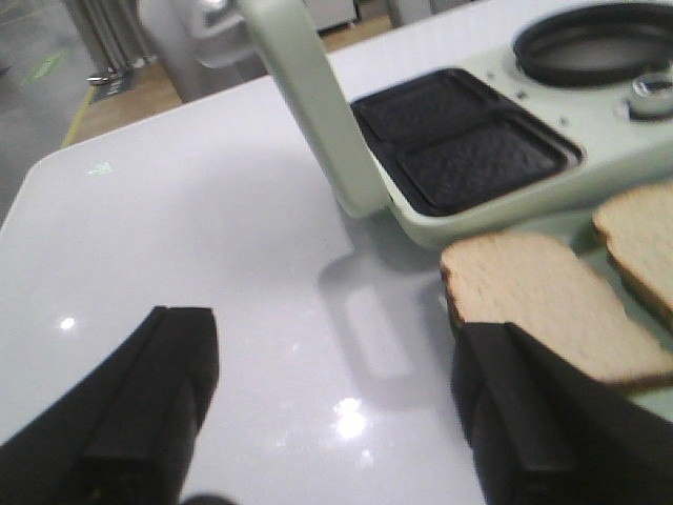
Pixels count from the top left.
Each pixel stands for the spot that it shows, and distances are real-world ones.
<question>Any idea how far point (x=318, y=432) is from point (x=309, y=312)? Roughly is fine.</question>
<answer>Straight line: 4 inches.</answer>
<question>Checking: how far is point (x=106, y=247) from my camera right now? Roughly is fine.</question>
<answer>Roughly 23 inches from the viewpoint.</answer>
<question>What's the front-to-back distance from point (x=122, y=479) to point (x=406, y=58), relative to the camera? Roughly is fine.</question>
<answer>Roughly 27 inches.</answer>
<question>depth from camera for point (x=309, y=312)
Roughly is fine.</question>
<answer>Depth: 17 inches.</answer>
